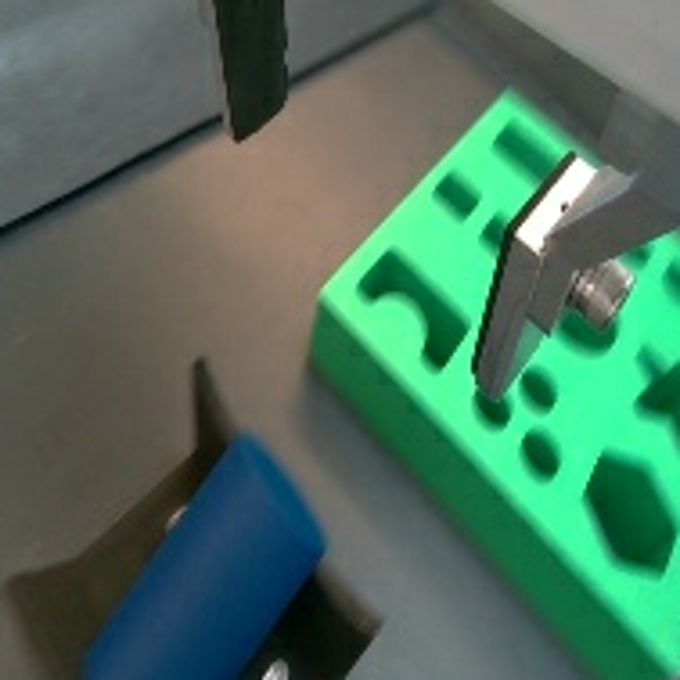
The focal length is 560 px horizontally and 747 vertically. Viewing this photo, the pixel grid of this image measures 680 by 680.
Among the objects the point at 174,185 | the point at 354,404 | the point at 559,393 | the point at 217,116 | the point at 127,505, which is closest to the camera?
the point at 127,505

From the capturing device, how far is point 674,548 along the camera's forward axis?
29.2cm

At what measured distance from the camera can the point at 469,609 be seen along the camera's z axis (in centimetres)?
31.0

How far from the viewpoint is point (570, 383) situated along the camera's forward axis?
0.327 meters

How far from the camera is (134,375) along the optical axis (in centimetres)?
33.1

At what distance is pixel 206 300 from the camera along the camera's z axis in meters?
0.363

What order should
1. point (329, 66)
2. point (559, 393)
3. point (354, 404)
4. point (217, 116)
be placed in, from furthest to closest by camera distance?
point (329, 66) > point (217, 116) > point (354, 404) > point (559, 393)

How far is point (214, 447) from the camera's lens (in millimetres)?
280

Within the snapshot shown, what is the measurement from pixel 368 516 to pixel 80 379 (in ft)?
0.578

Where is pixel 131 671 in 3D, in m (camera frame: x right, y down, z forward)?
(-0.082, 0.098, 0.221)

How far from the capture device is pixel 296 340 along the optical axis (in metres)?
0.364

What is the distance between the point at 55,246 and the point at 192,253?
0.086m

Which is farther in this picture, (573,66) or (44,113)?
(573,66)

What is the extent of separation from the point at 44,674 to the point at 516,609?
0.235 metres

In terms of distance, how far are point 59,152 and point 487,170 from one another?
29.1cm

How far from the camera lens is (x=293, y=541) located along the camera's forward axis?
21.7cm

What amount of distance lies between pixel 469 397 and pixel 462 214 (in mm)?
129

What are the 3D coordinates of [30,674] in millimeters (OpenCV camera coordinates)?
(-142, 115, 257)

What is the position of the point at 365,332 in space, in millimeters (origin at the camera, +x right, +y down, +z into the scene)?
(14, -3, 315)

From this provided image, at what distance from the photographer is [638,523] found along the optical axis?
322 mm

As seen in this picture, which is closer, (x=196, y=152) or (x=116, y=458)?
(x=116, y=458)

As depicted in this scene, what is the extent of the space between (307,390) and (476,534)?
0.118 meters
